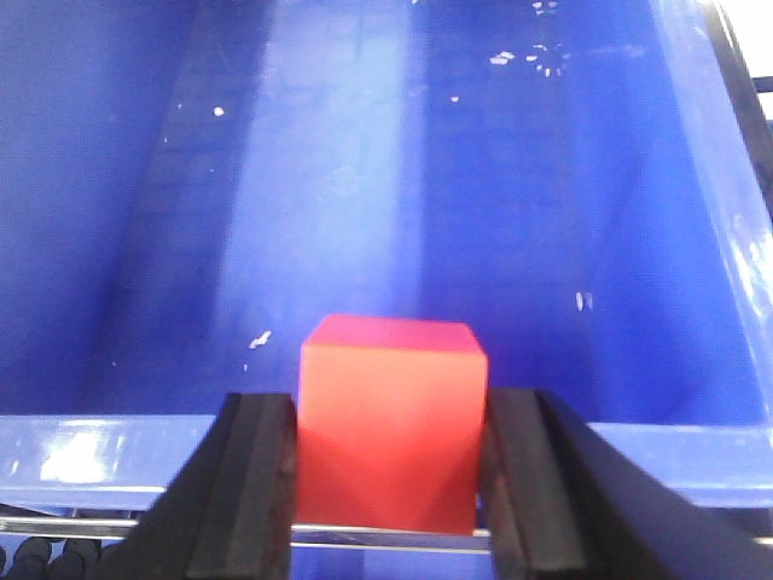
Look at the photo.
Q1. How much is the width of the red block? Use millimeters. Digits only.
A1. 31

Q2. how far away is the red block from the blue bin
Use millimeters. Digits only.
A2. 120

